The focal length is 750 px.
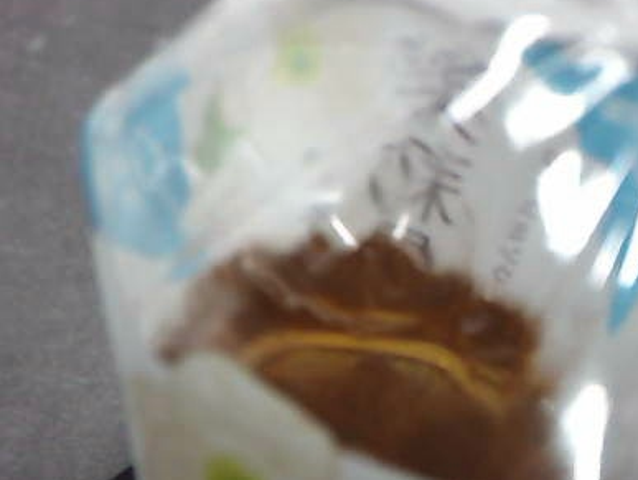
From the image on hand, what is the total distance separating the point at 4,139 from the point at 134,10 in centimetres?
13.7

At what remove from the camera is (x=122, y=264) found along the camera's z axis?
0.304 m

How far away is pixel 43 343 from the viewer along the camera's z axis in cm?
26.9

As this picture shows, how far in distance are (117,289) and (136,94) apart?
0.426 ft

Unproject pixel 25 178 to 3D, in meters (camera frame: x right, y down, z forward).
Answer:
(-0.128, -0.026, 0.335)

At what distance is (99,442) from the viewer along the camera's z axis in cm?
24.1

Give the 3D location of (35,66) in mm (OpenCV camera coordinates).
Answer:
(-147, -90, 402)

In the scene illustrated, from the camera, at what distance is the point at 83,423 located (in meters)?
0.246

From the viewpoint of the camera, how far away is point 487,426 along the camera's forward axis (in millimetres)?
334

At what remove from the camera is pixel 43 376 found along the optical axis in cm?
25.8

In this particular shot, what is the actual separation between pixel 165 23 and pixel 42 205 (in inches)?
6.55

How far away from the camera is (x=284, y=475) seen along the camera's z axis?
0.624 feet

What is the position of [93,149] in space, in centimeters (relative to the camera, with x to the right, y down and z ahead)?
(-10.3, -4.1, 34.8)

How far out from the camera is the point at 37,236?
30.9cm

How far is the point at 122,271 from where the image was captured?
30.2 cm
